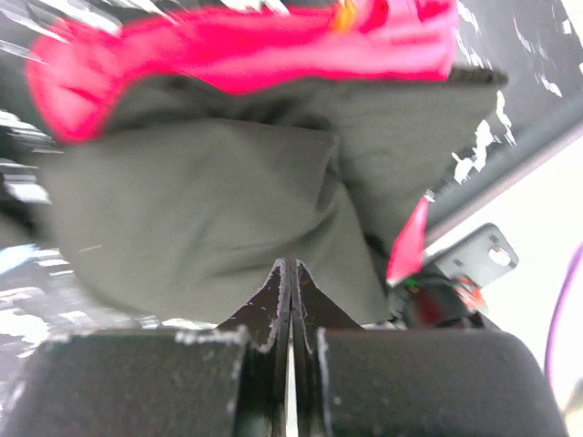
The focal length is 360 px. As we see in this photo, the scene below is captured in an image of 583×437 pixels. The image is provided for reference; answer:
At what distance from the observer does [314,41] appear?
21.9 cm

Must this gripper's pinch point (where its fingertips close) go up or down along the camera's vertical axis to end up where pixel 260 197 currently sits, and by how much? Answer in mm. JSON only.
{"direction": "up", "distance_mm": 34}

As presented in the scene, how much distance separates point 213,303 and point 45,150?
0.635 ft

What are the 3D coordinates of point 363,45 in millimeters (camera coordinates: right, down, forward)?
(42, -107, 214)

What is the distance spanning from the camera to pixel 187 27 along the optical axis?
0.255 m

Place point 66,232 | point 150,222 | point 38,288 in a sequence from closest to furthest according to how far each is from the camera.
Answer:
point 150,222 → point 66,232 → point 38,288

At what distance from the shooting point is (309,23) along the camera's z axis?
248 millimetres

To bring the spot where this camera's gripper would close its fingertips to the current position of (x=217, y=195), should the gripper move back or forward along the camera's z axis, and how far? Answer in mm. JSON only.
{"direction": "forward", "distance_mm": 55}

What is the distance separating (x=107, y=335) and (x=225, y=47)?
257mm

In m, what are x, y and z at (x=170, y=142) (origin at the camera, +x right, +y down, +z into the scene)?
(-0.067, -0.043, 0.192)

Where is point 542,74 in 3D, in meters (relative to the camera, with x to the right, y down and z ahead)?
(0.201, -0.120, 0.286)

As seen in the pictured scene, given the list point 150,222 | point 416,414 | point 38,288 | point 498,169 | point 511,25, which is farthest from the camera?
point 38,288

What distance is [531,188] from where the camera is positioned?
13.05 inches

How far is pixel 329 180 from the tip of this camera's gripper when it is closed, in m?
0.073

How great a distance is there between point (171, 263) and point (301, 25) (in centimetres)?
18.7

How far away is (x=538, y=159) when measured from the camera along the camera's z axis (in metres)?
0.322

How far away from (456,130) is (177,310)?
231mm

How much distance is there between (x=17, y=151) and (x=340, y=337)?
0.356 m

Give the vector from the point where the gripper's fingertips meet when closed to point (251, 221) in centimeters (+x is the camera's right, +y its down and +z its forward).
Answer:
(-2.4, -2.0, 6.6)

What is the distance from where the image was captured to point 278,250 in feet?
0.760

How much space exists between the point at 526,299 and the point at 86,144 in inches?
17.26

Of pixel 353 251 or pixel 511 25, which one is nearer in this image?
pixel 353 251

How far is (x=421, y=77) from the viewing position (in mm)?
217

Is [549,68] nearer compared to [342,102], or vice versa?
[342,102]

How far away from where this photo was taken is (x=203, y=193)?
8.04 inches

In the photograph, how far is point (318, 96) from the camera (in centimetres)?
20.0

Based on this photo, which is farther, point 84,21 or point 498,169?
point 498,169
